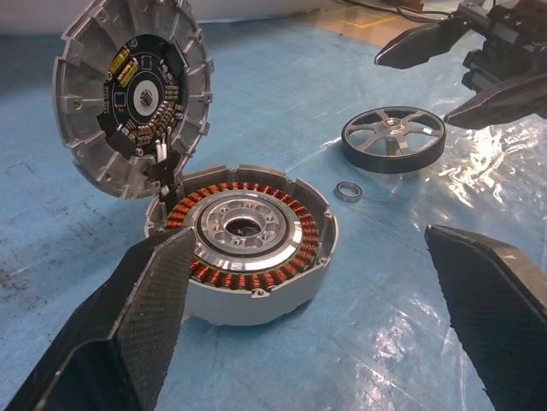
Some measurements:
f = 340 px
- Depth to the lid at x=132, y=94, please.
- Maybe 0.147 m.
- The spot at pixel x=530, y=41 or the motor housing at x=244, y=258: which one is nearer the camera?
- Going with the motor housing at x=244, y=258.
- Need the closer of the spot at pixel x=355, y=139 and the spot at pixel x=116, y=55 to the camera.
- The spot at pixel x=116, y=55 is nearer the lens.
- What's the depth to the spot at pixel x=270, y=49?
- Roughly 0.552 m.
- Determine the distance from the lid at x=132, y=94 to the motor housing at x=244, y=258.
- Around 0.087 m.
